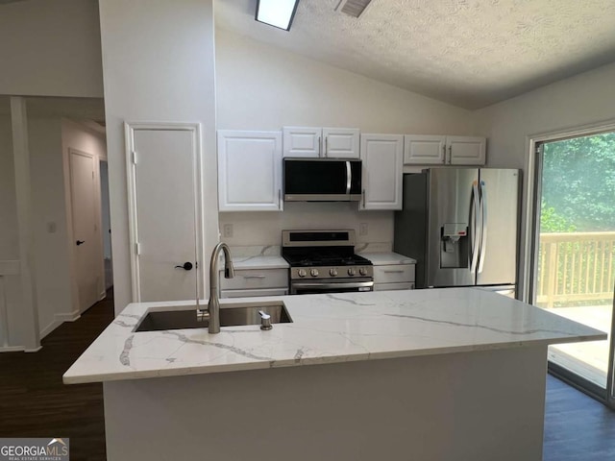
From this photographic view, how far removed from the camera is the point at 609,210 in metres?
2.76

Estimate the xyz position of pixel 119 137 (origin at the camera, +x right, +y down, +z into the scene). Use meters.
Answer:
(-1.43, -0.71, 2.85)

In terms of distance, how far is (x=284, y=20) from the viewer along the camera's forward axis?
120 inches

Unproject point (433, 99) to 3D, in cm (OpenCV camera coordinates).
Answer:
(135, -140, 398)

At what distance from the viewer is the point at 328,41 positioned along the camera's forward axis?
3.23 m

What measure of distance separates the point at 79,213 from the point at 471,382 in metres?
4.66

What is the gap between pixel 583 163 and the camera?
2.96 meters

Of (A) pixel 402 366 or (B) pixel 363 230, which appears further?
(B) pixel 363 230

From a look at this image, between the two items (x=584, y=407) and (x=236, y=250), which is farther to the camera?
(x=236, y=250)

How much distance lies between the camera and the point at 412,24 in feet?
8.54

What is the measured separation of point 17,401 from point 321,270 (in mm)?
2440

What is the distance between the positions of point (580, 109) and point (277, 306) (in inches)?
106

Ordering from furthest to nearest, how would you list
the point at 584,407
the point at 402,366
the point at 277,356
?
the point at 584,407 → the point at 402,366 → the point at 277,356

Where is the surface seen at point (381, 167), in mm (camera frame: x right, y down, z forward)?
(721, -610, 3619)

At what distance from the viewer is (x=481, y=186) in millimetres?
3285

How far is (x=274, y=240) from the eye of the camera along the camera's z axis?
382cm

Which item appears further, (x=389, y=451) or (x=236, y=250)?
(x=236, y=250)

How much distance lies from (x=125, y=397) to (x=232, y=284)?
5.76 ft

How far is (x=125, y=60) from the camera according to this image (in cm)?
281

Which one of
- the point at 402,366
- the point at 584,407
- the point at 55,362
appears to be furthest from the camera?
the point at 55,362

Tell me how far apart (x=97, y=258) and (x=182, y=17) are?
365 centimetres

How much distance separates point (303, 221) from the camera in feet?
12.7

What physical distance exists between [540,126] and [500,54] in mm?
848
